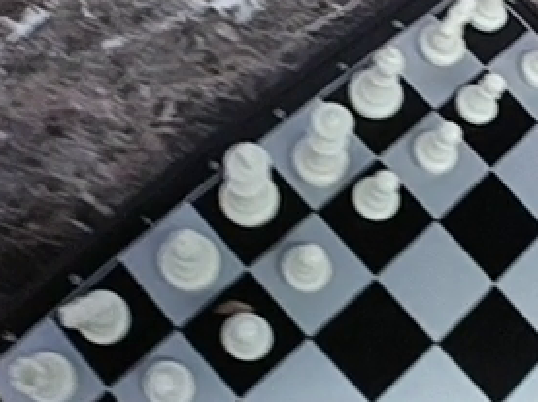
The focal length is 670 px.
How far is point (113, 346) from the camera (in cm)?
21.2
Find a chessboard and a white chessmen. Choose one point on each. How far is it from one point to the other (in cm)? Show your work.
Chessboard: at (373, 327), depth ≈ 22.8 cm
White chessmen: at (98, 313), depth ≈ 20.2 cm
Gap across the image ≈ 8.9 cm
Depth gap = 22.8 − 20.2 = 2.6 cm
Total distance = √(gap across the image² + depth gap²) = √(8.9² + 2.6²) = 9.3 cm
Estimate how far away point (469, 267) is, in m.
0.24
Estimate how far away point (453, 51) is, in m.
0.26
